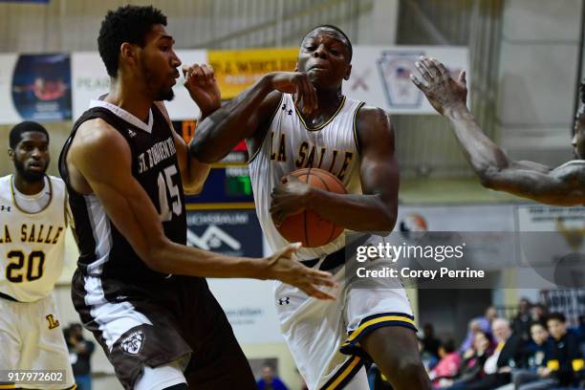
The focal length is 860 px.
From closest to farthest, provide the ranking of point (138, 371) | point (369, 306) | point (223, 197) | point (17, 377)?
point (138, 371)
point (369, 306)
point (17, 377)
point (223, 197)

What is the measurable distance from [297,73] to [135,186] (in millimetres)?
1155

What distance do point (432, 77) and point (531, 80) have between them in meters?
12.2

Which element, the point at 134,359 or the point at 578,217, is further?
the point at 578,217

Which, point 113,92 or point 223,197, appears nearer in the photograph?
point 113,92

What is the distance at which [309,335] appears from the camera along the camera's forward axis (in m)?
5.27

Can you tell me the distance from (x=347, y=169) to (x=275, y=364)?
9.70m

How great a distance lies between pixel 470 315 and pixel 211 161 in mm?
12679

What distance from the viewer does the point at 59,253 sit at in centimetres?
680

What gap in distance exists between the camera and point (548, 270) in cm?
1459

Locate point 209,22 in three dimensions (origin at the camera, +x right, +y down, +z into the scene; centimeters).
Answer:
(-151, -316, 1571)

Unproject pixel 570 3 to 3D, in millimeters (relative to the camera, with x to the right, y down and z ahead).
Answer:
(5025, -3468, 15531)

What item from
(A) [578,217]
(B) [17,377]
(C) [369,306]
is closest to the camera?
(C) [369,306]

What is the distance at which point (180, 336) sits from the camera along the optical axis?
4.36 metres

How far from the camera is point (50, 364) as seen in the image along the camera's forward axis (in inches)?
256

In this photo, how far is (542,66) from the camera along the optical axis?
623 inches

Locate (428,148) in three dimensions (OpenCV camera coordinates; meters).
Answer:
(2.68, -0.91, 16.89)

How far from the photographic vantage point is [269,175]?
5.23 m

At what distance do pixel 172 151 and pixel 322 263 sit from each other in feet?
3.81

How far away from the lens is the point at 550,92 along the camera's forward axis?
15930 millimetres

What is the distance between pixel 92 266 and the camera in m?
4.50

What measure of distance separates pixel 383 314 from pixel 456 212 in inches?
416

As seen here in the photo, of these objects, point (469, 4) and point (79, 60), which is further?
point (469, 4)
